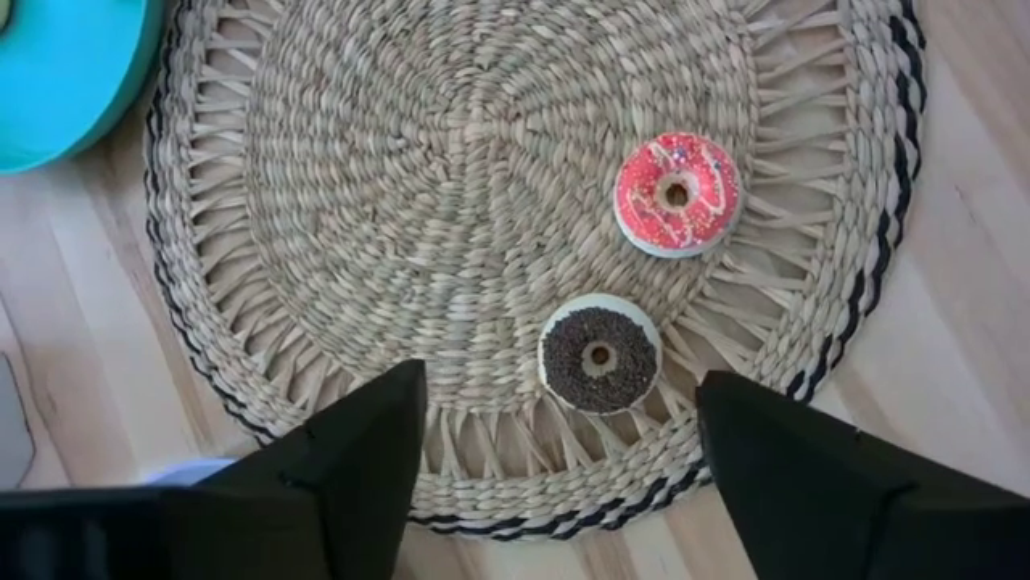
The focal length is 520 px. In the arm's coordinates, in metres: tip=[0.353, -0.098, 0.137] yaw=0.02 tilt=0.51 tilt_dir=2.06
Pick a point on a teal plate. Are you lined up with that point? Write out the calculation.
Teal plate: pixel (76, 42)
Where the gripper would land: (609, 367)
Gap right in the image ≈ -0.303 m
Gap up in the image ≈ 0.186 m
Image right, in the arm's axes = (cos(yaw), sin(yaw)) = (cos(0.02), sin(0.02)) = (1.000, 0.020)
Image up, in the arm's axes = (-sin(yaw), cos(yaw)) = (-0.020, 1.000)
Move = gap right × image right + gap up × image up = -0.303 × (1.000, 0.020) + 0.186 × (-0.020, 1.000) = (-0.307, 0.180) m
New position = tip + move = (0.353, -0.098) + (-0.307, 0.180) = (0.046, 0.082) m
Distance to move = √((-0.307)² + 0.180²) = 0.356 m
Lined up (within 0.02 m)? 0.356 ≥ 0.02, so no
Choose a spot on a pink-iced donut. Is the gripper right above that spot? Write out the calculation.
Pink-iced donut: pixel (678, 186)
Where the gripper would land: (609, 367)
Gap right in the image ≈ 0.028 m
Gap up in the image ≈ 0.069 m
Image right, in the arm's axes = (cos(yaw), sin(yaw)) = (cos(0.02), sin(0.02)) = (1.000, 0.020)
Image up, in the arm's axes = (-sin(yaw), cos(yaw)) = (-0.020, 1.000)
Move = gap right × image right + gap up × image up = 0.028 × (1.000, 0.020) + 0.069 × (-0.020, 1.000) = (0.027, 0.070) m
New position = tip + move = (0.353, -0.098) + (0.027, 0.070) = (0.380, -0.028) m
Distance to move = √(0.027² + 0.070²) = 0.075 m
Lined up (within 0.02 m)? 0.075 ≥ 0.02, so no
